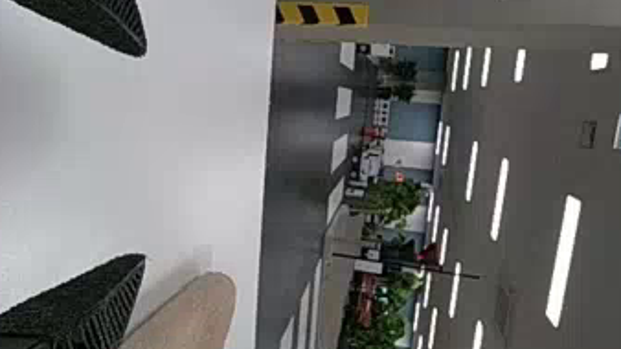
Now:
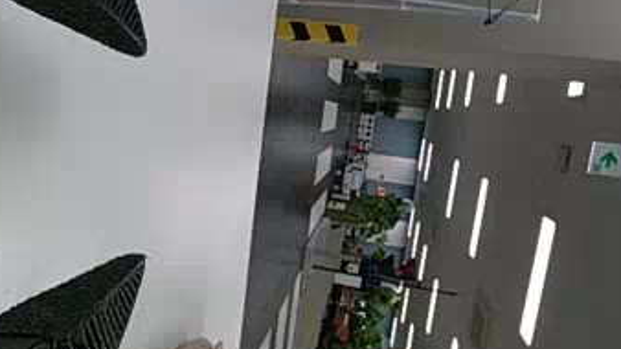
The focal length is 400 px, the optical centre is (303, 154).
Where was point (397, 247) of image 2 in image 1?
[417, 232]
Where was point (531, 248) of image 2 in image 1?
[556, 229]
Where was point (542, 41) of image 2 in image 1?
[563, 11]
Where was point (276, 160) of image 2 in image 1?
[291, 148]
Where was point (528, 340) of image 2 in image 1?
[555, 322]
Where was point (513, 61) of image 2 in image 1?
[532, 35]
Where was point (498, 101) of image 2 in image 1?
[517, 79]
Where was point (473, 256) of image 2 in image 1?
[495, 238]
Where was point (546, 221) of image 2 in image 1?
[571, 200]
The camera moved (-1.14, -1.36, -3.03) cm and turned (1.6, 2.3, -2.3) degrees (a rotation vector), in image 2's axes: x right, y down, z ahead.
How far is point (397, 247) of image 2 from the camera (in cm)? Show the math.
Same point in image 1: (417, 232)
Lens distortion: small
With the camera's turn undone = (417, 232) rotated by (-1.6, -2.3, 2.3) degrees = (397, 247)
Disparity in x = 397 − 397 = 0 px, too small to triangulate
Estimated depth ≈ 1159.5 cm
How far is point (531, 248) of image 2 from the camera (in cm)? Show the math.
Same point in image 1: (556, 229)
Lens distortion: small
With the camera's turn undone = (556, 229) rotated by (-1.6, -2.3, 2.3) degrees = (532, 248)
Disparity in x = 532 − 531 = 1 px, too small to triangulate
Estimated depth ≈ 412.8 cm
